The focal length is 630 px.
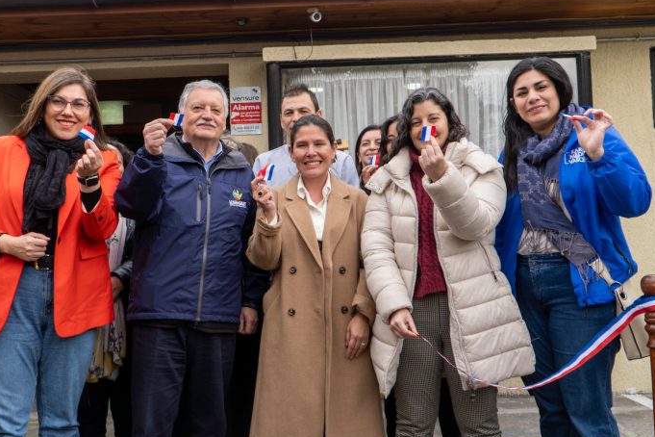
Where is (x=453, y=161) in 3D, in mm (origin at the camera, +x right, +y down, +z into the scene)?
(599, -274, 3027)

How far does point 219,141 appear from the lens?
3285 mm

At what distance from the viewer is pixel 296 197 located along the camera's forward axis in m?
3.27

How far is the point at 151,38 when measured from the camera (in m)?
5.57

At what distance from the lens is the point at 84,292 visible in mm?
2781

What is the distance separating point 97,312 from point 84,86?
1.06 meters

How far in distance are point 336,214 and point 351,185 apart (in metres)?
0.55

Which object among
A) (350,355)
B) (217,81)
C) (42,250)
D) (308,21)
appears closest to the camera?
(42,250)

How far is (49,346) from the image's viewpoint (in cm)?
274

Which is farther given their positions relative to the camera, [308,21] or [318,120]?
[308,21]

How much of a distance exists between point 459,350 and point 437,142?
3.05 feet

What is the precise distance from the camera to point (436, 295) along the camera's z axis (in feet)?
9.74

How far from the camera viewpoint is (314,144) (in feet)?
10.5

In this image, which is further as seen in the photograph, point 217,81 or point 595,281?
point 217,81

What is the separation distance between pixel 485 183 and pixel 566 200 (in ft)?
1.18

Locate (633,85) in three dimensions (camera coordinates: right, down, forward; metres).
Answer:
(2.76, -1.20, 5.80)

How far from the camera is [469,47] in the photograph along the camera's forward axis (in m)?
5.53

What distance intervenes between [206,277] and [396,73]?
3.36 metres

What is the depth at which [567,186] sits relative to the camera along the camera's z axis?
2.75 meters

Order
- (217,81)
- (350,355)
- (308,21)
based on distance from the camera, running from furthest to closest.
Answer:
(217,81)
(308,21)
(350,355)

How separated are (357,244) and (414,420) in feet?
2.92

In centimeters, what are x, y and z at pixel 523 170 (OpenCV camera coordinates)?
(90, -22, 293)

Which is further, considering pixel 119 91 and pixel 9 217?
pixel 119 91
